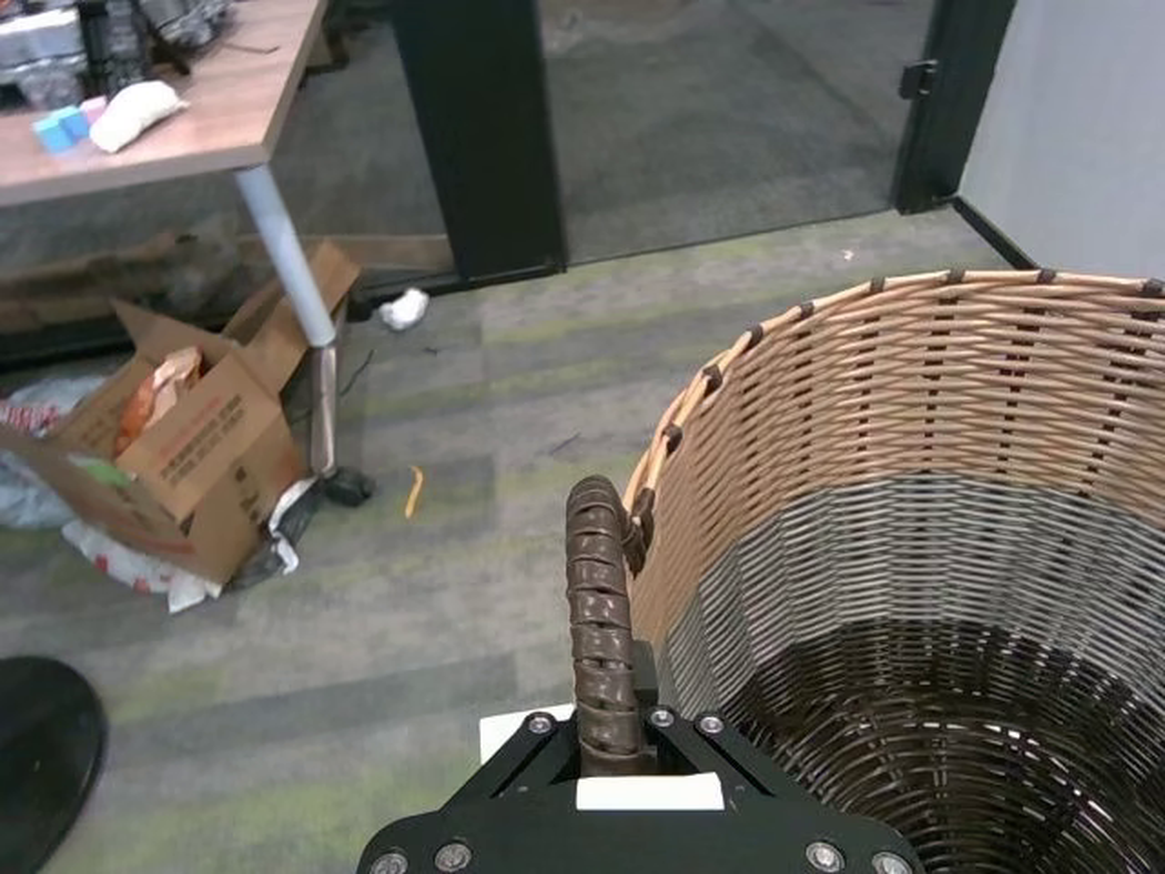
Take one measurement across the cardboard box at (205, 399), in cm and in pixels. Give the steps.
Actual span: about 55.1 cm
Edge pixels: (94, 525), (290, 304)
Span in pixels = sqrt((290 - 94)^2 + (525 - 304)^2) = 295 px
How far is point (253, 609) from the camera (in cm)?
127.8
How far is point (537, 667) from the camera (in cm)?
115.1
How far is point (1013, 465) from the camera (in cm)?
31.4
